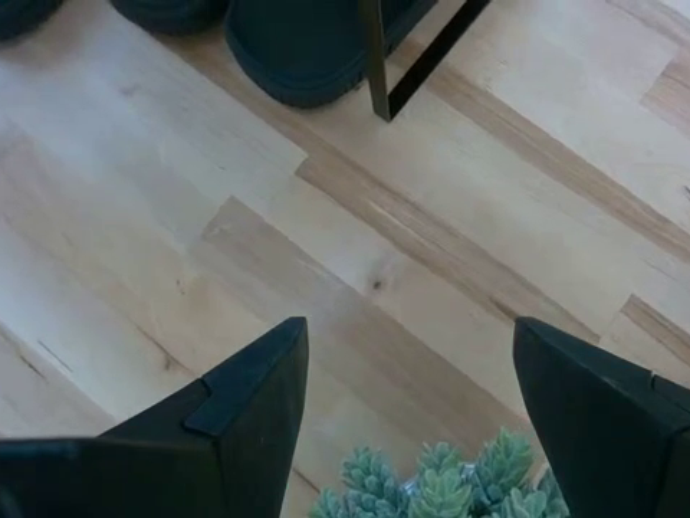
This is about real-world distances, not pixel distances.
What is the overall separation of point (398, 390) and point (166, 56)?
0.23m

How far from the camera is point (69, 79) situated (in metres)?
0.28

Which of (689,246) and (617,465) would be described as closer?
(617,465)

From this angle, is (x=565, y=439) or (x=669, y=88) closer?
(x=565, y=439)

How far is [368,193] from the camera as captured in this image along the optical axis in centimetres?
25.6

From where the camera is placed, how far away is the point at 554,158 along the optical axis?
246 mm

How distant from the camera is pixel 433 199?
0.25 metres

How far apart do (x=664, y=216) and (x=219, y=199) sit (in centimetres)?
24.2

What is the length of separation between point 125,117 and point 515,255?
232mm

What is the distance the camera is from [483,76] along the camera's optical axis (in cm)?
25.4

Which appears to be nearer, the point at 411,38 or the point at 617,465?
the point at 617,465

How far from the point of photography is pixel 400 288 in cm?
24.9

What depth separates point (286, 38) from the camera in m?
0.24

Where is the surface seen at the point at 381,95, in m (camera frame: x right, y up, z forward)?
(0.019, 0.083, 0.237)

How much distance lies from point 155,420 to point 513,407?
0.707ft

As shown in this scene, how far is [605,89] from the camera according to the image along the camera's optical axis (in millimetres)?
246

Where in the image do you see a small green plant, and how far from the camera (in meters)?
(446,482), 0.142 meters

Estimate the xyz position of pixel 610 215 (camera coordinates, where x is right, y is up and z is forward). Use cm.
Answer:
(14.2, 2.4, 24.0)
